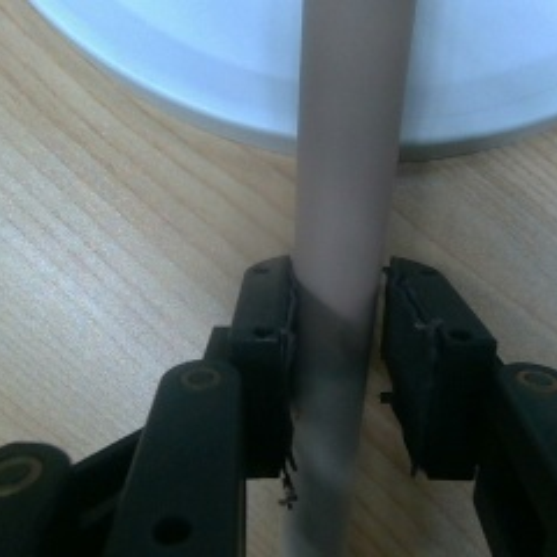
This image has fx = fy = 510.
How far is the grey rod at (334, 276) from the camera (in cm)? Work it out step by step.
Actual span: about 1.4 cm
Opposite edges: (294, 273), (379, 280)
Apparent span = sqrt((379 - 294)^2 + (280 - 273)^2) = 85 px
Distance from the camera = focal length * actual span / apparent span = 510 * 1.4 / 85 = 8.4 cm
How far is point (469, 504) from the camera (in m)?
0.116
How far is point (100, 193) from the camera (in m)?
0.118
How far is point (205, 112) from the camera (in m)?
0.106
